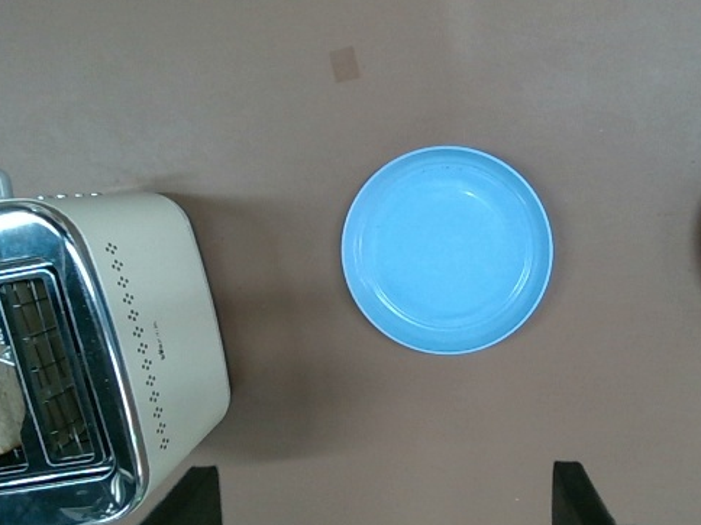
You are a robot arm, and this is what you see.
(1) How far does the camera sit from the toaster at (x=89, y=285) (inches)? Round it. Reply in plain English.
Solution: Relative to the camera, the toaster at (x=89, y=285) sits at a depth of 15 in.
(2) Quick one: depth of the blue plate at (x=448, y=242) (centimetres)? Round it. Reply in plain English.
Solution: The blue plate at (x=448, y=242) is at a depth of 54 cm.
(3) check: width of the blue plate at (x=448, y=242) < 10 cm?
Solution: no
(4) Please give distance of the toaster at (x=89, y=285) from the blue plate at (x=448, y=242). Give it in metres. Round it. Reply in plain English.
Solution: The toaster at (x=89, y=285) and the blue plate at (x=448, y=242) sit about 0.30 m from each other.
